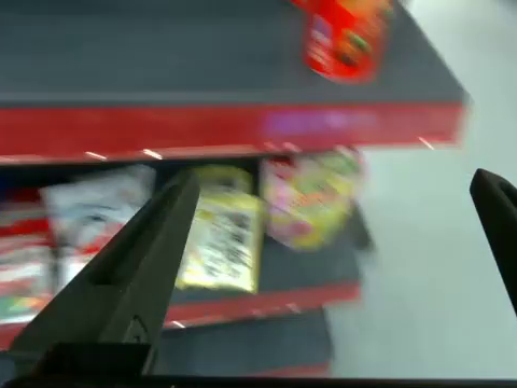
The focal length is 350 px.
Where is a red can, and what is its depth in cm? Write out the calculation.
Pixel: (346, 31)
Opposite edges: (307, 40), (383, 40)
Size in pixels = 383 - 307 = 76 px
Real size ~ 6.7 cm
Depth = focal length * real size / size in pixels = 350 * 6.7 / 76 = 30.9 cm
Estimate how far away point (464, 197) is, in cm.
152.2
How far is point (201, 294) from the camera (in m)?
0.612
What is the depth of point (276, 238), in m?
0.695
